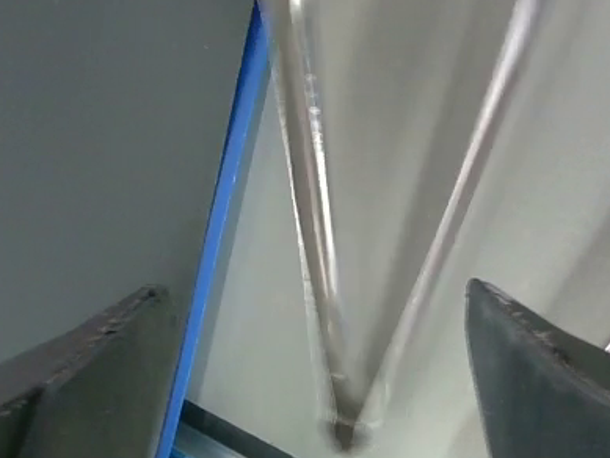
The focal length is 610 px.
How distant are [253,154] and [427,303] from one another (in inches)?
3.95

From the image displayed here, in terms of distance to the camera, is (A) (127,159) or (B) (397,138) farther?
(A) (127,159)

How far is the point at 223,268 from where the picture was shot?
30.2 cm

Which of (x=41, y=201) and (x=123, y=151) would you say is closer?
(x=123, y=151)

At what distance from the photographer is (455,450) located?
28.0 cm

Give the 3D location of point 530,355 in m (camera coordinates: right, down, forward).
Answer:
(0.038, 0.021, 0.102)

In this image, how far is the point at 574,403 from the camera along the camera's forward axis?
85 mm

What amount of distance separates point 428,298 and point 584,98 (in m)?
0.101

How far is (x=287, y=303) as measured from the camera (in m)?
0.292

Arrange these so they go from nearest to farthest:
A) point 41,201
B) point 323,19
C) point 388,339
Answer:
point 323,19 < point 388,339 < point 41,201

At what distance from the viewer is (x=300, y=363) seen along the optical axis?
0.301 meters

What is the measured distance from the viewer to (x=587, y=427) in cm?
8.1

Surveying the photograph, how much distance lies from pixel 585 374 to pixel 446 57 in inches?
6.38

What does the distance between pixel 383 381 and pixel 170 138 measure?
14.6cm

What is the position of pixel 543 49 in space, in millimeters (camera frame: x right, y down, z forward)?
(84, -63, 213)

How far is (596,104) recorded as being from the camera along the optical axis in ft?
0.694

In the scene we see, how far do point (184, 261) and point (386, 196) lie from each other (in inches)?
3.86

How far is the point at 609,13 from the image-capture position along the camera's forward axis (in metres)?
0.201

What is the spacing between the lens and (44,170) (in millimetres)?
303

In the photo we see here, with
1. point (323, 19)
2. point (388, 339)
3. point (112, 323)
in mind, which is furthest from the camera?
point (388, 339)

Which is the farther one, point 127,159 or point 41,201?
point 41,201

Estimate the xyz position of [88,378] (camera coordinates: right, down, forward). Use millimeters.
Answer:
(-34, 24, 98)

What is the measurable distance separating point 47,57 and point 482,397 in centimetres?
24.6
